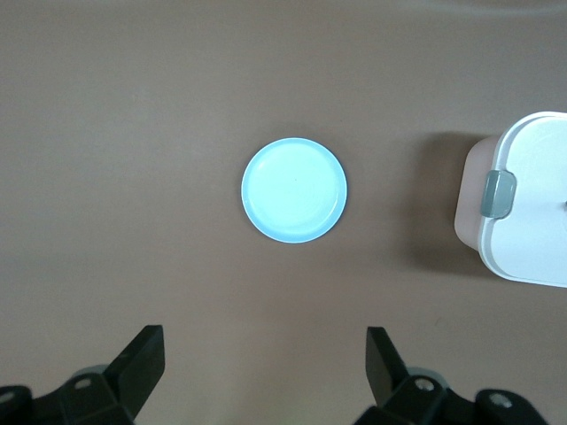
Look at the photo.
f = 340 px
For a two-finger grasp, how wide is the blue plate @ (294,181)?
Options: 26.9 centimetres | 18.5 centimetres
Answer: 18.5 centimetres
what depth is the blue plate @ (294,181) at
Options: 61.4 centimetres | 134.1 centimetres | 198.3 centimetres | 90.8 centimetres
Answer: 61.4 centimetres
